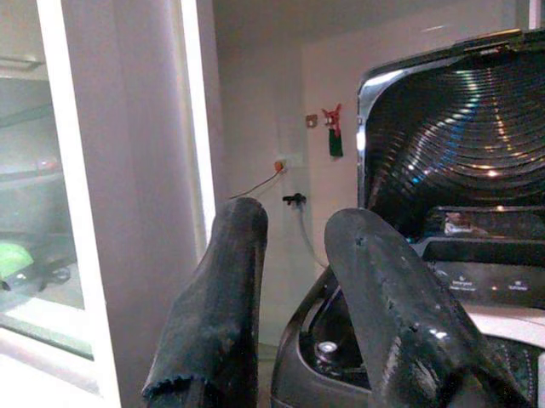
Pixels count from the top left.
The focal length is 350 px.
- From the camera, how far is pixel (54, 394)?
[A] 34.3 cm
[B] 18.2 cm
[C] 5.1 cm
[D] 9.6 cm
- A
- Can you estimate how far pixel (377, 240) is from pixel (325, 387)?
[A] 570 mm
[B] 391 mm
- B
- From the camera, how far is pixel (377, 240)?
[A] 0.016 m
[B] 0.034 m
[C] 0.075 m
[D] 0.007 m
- C
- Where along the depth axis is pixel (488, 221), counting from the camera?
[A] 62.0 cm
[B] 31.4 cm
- A
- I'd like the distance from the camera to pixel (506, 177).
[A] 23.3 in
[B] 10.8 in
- A
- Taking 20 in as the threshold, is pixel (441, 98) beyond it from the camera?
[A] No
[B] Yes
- B
